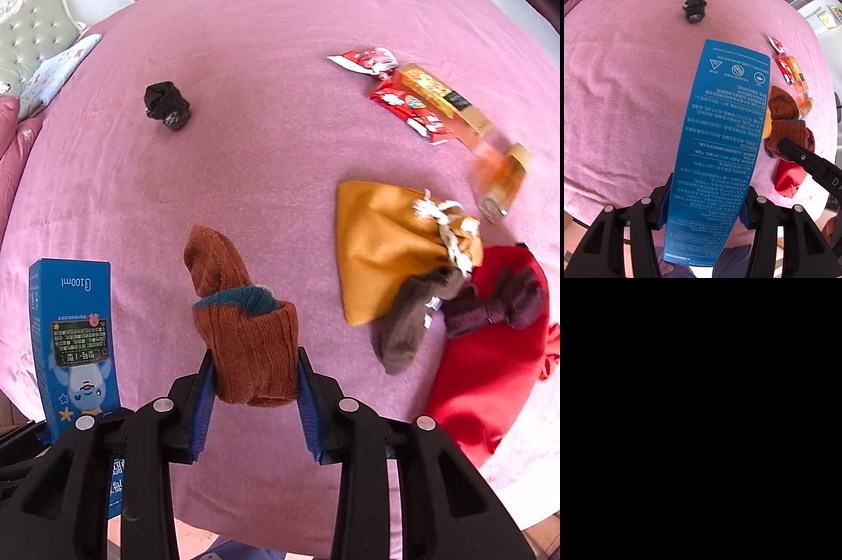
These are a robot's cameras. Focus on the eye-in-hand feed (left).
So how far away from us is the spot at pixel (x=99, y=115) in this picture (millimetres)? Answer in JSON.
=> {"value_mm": 387}
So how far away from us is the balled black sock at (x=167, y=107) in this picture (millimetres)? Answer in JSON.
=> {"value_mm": 270}
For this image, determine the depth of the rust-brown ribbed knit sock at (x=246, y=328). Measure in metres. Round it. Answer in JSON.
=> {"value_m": 0.11}
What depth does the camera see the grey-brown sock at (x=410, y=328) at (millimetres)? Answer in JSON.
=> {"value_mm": 178}
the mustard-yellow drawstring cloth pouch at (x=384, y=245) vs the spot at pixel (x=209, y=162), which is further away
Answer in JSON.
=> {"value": "spot at pixel (x=209, y=162)"}
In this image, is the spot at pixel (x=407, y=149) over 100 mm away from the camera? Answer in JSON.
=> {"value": true}
